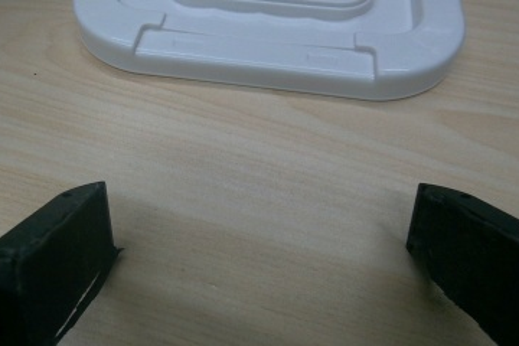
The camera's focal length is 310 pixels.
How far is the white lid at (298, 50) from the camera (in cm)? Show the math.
Actual size: about 15.0 cm
Endpoints: (88, 50), (457, 50)
Size in the image = 457 - 88 = 369 px
Distance from the camera = focal length * actual size / size in the image = 310 * 15.0 / 369 = 12.6 cm
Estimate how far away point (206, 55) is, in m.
0.123
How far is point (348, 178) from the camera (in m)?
0.110
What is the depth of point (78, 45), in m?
0.141
